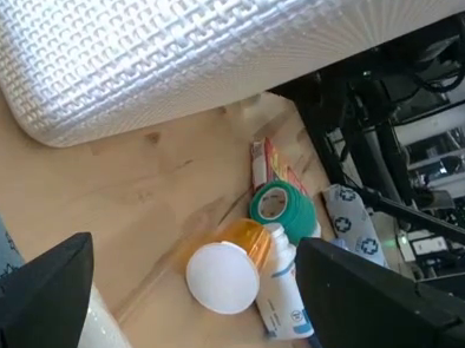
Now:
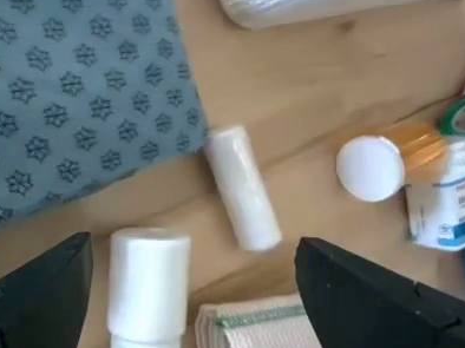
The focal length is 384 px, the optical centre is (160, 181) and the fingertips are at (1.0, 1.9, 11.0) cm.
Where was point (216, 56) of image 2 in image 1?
[26, 183]
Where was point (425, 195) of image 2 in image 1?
[268, 288]
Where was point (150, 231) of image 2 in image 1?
out of view
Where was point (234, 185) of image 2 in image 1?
out of view
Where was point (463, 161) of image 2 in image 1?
[285, 245]
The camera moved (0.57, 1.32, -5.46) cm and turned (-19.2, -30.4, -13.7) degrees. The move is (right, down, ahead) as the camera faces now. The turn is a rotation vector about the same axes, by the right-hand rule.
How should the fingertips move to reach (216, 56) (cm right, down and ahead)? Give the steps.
Match in image 1: (26, 183)
Lens distortion: small
Without the rotation = (26, 183) rotated by (19.2, 30.4, 13.7) degrees = (254, 42)
Shift in x = 254 − 216 = 38 px
Pixels from centre = 254 − 160 = 94 px
Depth = (focal length × move right − pixels from centre × move ahead) ÷ shift = (384 × 0.57 − 94 × (-5.46)) ÷ 38 = (218.88 − (-513.24)) ÷ 38 = 732.12 ÷ 38 = 19.3 cm
Right of the camera = (x − centre x) × depth ÷ focal length = (216 − 160) × 19.3 ÷ 384 = 2.8 cm
Down from the camera = (y − centre y) × depth ÷ focal length = (56 − 181) × 19.3 ÷ 384 = -6.3 cm
Offset = (right, down, depth) − fingertips = (2.8, -6.3, 19.3) − (1.0, 1.9, 11.0) = (1.8, -8.2, 8.3) cm
If I closed now, would that point be between the fingertips? no
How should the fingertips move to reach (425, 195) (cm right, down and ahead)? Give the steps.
Match in image 1: (268, 288)
Lens distortion: small
Without the rotation = (268, 288) rotated by (19.2, 30.4, 13.7) degrees = (515, 226)
Shift in x = 515 − 425 = 90 px
Pixels from centre = 515 − 160 = 355 px
Depth = (focal length × move right − pixels from centre × move ahead) ÷ shift = (384 × 0.57 − 355 × (-5.46)) ÷ 90 = (218.88 − (-1938.3)) ÷ 90 = 2157.18 ÷ 90 = 24.0 cm
Right of the camera ≈ 16.8 cm
Down from the camera ≈ 0.8 cm
Offset = (right, down, depth) − fingertips = (16.8, 0.8, 24.0) − (1.0, 1.9, 11.0) = (15.8, -1.1, 13.0) cm
If I closed now, would that point be between the fingertips? no
